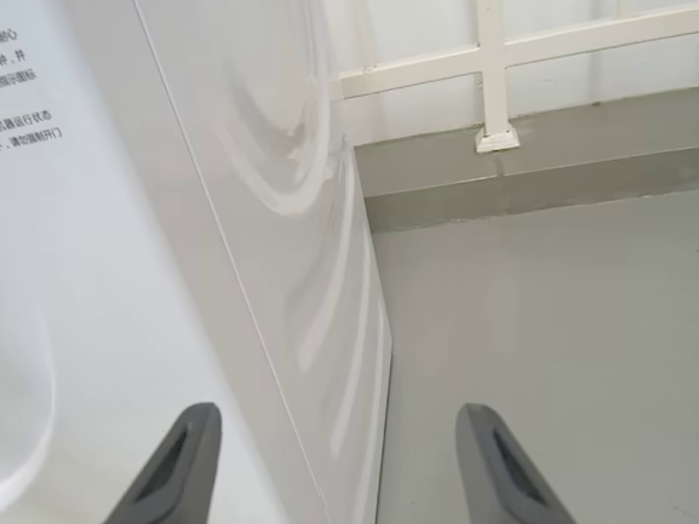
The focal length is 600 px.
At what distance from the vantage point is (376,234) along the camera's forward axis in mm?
1187

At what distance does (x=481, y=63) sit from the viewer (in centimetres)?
117.2

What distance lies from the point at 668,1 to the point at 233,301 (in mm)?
1144

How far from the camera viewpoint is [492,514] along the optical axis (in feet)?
0.271

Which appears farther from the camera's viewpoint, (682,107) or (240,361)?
(682,107)

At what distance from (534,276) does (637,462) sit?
39.2 cm

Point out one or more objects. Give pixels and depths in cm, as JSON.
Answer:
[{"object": "white railing", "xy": [629, 18], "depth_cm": 114.6}]

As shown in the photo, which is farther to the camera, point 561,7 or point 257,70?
point 561,7

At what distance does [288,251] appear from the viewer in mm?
414

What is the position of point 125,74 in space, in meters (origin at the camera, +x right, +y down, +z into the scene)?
(-0.087, -0.071, 0.241)

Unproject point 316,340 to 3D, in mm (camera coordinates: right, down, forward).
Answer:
(-25, 61, 453)

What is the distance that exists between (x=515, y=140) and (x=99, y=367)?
1.059 meters

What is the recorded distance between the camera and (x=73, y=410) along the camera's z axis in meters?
0.304

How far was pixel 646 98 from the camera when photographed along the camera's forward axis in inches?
50.91

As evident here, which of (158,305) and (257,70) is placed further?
(257,70)

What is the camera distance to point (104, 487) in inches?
13.28

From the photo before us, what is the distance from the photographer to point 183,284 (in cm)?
26.1

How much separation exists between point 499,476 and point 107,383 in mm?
254
